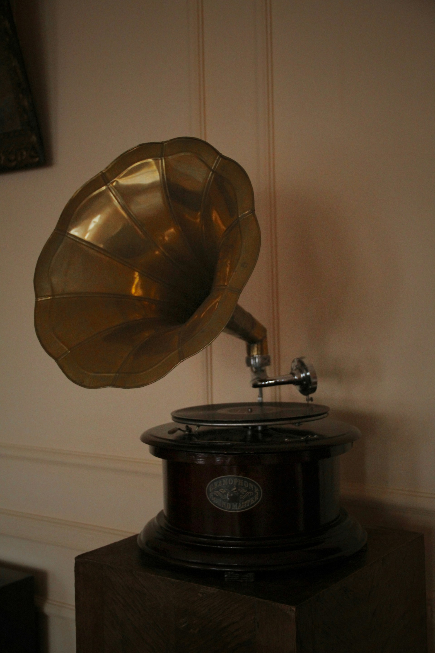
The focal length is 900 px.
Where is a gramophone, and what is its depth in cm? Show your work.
Location: (165, 314)
Edges: (109, 167), (286, 565)
Span in pixels = √((286 − 109)² + (565 − 167)²) = 436 px
Actual span ≈ 68.8 cm
Depth = focal length × actual span / span in pixels = 900 × 68.8 / 436 = 142.0 cm
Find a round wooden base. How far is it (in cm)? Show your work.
Location: (253, 548)
Edges: (141, 548), (362, 546)
Span in pixels = √((362 − 141)² + (548 − 546)²) = 221 px
Actual span ≈ 32.5 cm
Depth = focal length × actual span / span in pixels = 900 × 32.5 / 221 = 132.4 cm
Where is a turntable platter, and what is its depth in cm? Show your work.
Location: (249, 413)
Edges: (172, 416), (329, 409)
Span in pixels = √((329 − 172)² + (416 − 409)²) = 157 px
Actual span ≈ 24.3 cm
Depth = focal length × actual span / span in pixels = 900 × 24.3 / 157 = 139.3 cm
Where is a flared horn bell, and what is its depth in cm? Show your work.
Location: (148, 265)
Edges: (68, 377), (226, 157)
Span in pixels = √((226 − 68)² + (377 − 157)²) = 271 px
Actual span ≈ 45.3 cm
Depth = focal length × actual span / span in pixels = 900 × 45.3 / 271 = 150.4 cm
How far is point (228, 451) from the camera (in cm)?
131.3
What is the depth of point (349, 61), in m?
1.63
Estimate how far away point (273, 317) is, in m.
1.73
